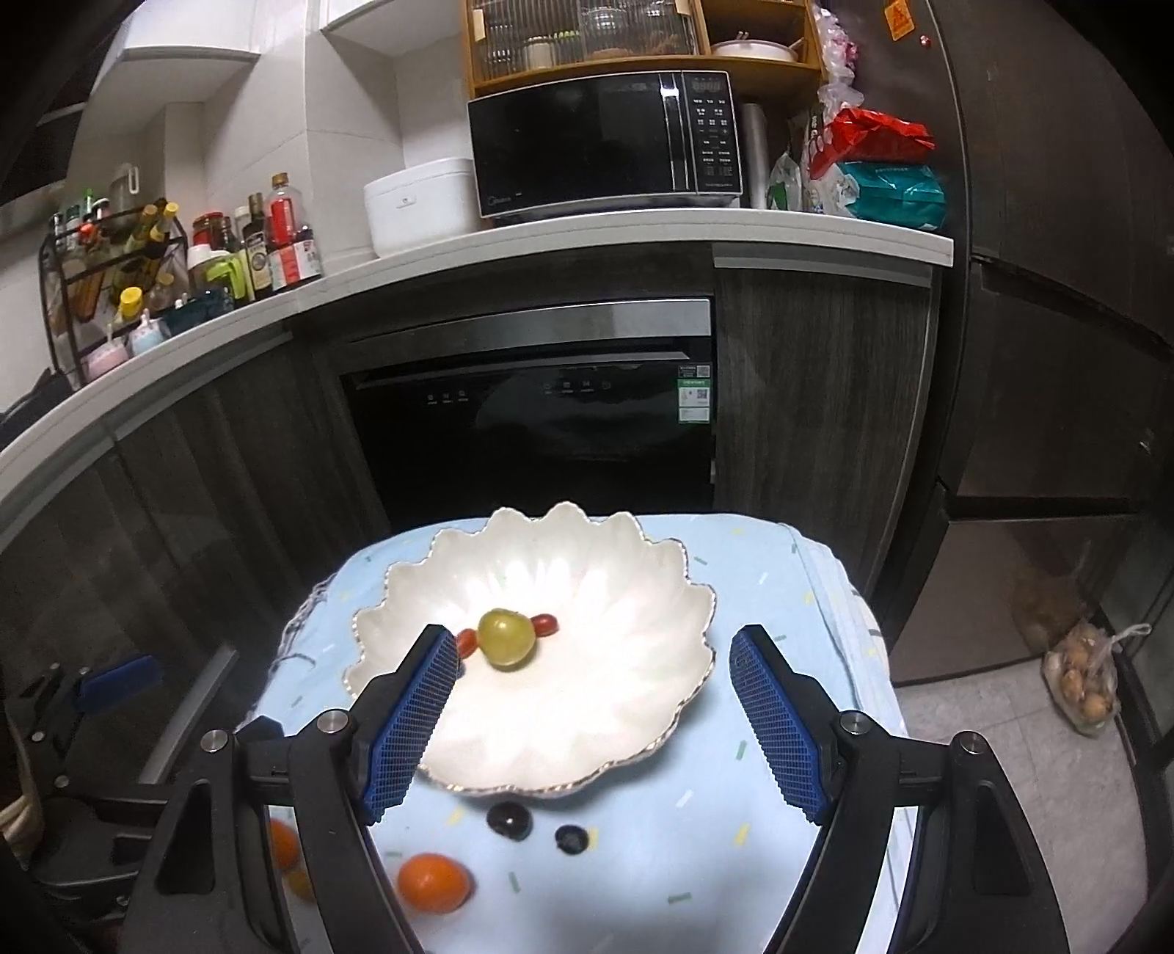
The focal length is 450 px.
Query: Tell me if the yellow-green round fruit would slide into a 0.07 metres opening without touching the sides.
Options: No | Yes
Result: Yes
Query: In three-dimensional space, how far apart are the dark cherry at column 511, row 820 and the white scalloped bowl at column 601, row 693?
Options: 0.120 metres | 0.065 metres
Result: 0.120 metres
